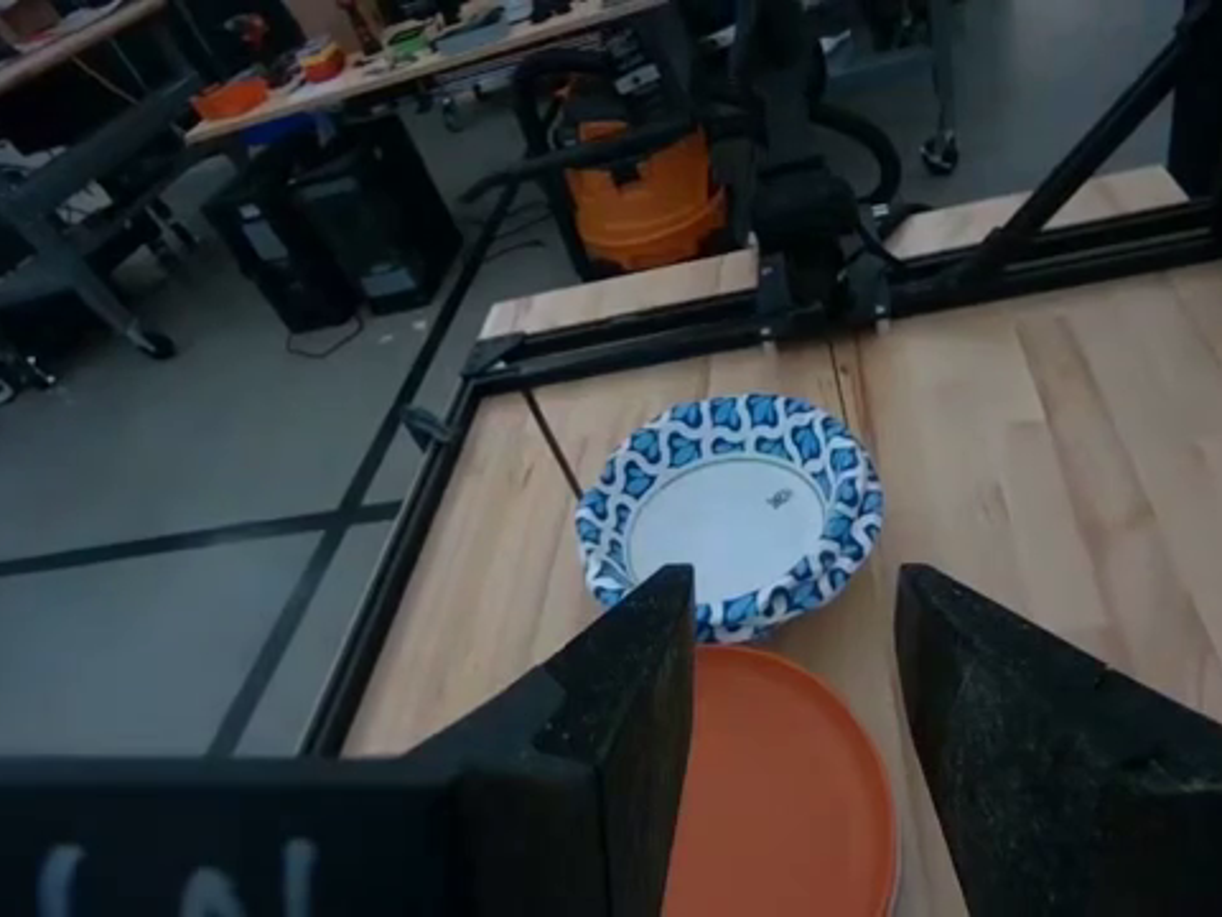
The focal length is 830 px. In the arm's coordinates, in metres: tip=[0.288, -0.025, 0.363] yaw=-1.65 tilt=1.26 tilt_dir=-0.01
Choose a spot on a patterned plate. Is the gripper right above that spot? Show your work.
Patterned plate: pixel (729, 505)
Where the gripper would land: below the image
Offset right in the image: about -0.077 m
Offset up in the image: about 0.343 m
Image right, in the arm's axes = (cos(yaw), sin(yaw)) = (cos(-1.65), sin(-1.65)) = (-0.079, -0.997)
Image up, in the arm's axes = (-sin(yaw), cos(yaw)) = (0.997, -0.079)
Move = offset right * image right + offset up * image up = -0.077 * (-0.079, -0.997) + 0.343 * (0.997, -0.079) = (0.348, 0.050) m
New position = tip + move = (0.288, -0.025) + (0.348, 0.050) = (0.636, 0.025) m
Length of the move = sqrt(0.348^2 + 0.050^2) = 0.352 m
Lined up (within 0.02 m)? 0.352 >= 0.02, so no
